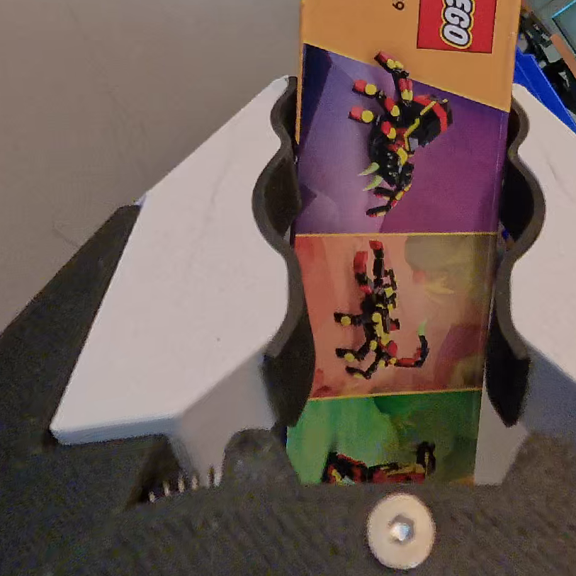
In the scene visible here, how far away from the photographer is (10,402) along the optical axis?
0.078 meters

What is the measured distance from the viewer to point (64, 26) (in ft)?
0.763

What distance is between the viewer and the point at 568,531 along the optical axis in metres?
0.053

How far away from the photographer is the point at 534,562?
5.2 cm
